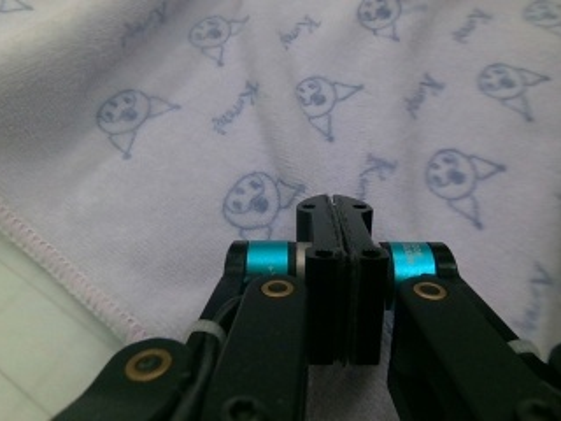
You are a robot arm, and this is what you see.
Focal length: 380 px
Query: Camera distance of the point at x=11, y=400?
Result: Roughly 9.7cm.
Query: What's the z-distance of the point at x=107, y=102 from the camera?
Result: Roughly 14.3cm.
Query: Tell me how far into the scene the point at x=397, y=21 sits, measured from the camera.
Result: Roughly 16.8cm.
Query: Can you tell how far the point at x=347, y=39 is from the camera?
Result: Roughly 16.4cm.
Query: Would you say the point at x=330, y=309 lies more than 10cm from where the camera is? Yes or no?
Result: No.
